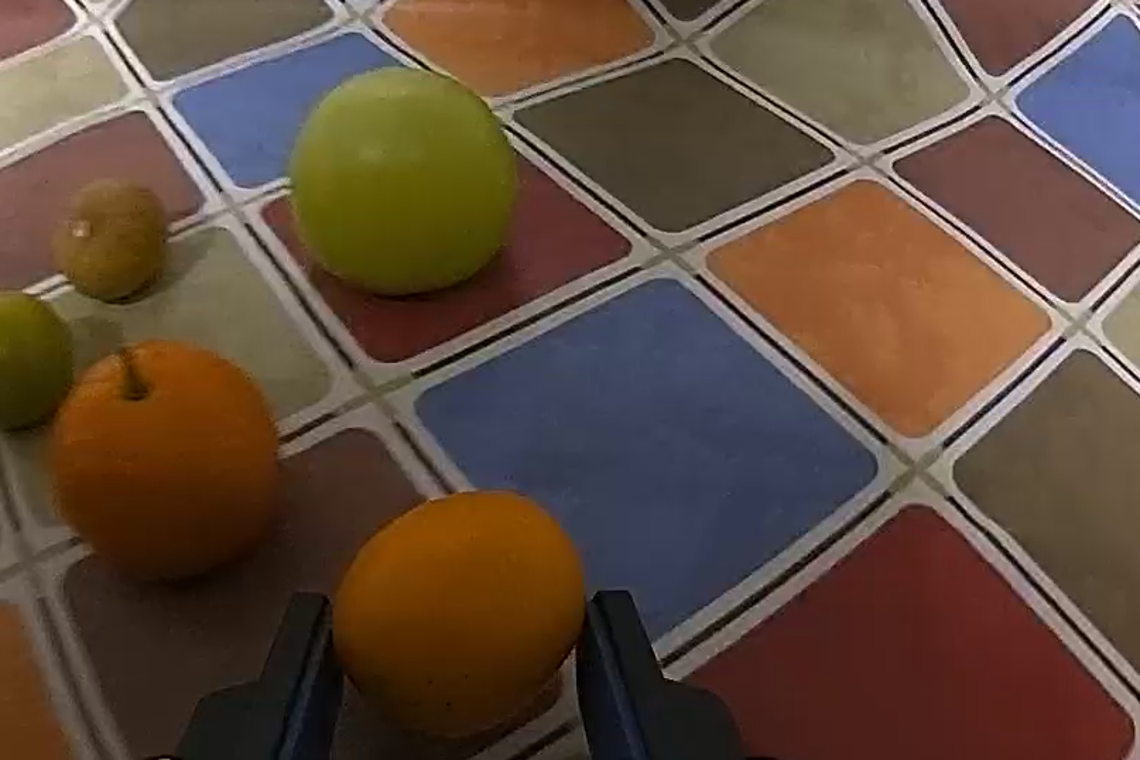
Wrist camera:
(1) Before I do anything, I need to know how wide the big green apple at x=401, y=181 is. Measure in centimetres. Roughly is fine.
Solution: Something like 5cm.
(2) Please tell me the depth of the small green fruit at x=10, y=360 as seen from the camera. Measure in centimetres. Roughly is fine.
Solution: Close to 16cm.
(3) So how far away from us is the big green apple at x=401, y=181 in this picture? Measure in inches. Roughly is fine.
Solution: The depth is 7in.
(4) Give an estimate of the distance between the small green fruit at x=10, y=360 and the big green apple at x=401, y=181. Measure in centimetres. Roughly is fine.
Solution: Close to 9cm.
